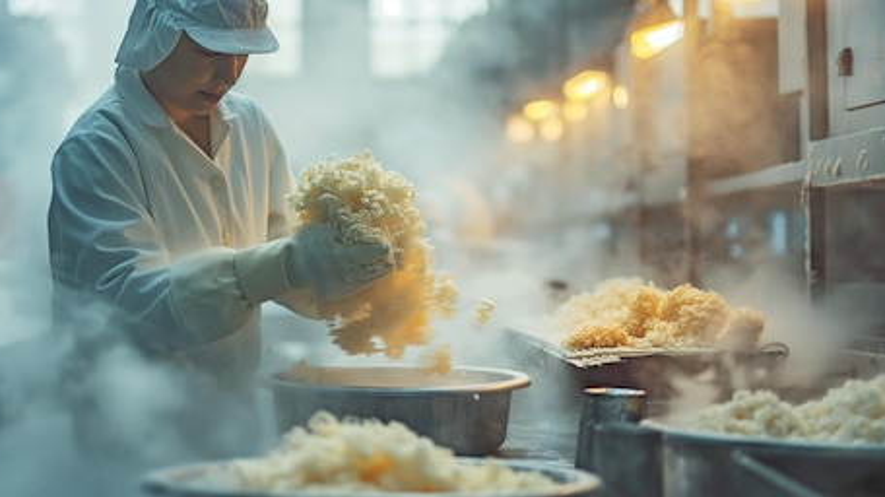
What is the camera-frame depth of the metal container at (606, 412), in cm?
221.9
